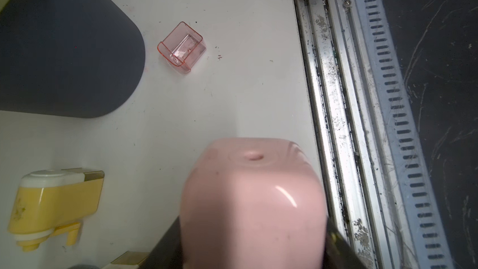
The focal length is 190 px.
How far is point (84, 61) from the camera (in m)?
0.230
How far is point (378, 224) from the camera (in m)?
0.246
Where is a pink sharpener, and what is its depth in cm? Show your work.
Location: (252, 209)
Edge pixels: (180, 208), (326, 208)
Span in the image = 326 - 180 = 146 px
Physical span ≈ 5.1 cm
Depth = focal length × physical span / span in the image = 190 × 5.1 / 146 = 6.6 cm
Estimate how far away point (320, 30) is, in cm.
30.6
